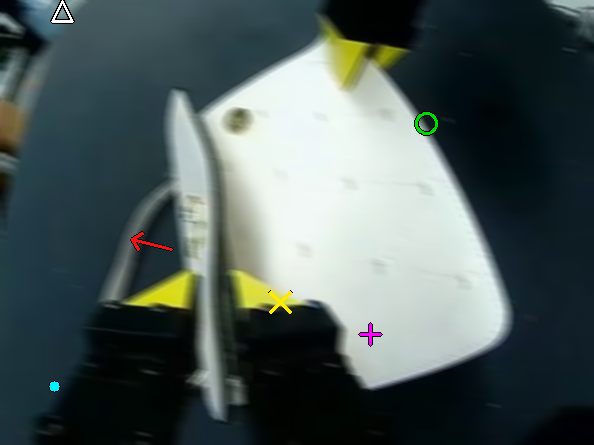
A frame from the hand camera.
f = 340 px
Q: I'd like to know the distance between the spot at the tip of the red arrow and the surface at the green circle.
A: 24.0 cm.
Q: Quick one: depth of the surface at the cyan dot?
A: 23.8 cm.
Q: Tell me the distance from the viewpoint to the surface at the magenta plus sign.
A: 15.0 cm.
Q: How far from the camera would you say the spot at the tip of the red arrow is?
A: 25.2 cm.
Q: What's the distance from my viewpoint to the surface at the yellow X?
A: 9.9 cm.
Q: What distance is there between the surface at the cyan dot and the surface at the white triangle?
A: 406.3 cm.
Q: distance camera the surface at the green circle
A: 21.2 cm.
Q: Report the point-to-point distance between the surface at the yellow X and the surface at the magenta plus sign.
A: 7.1 cm.
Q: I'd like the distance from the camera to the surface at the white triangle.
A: 249.8 cm.
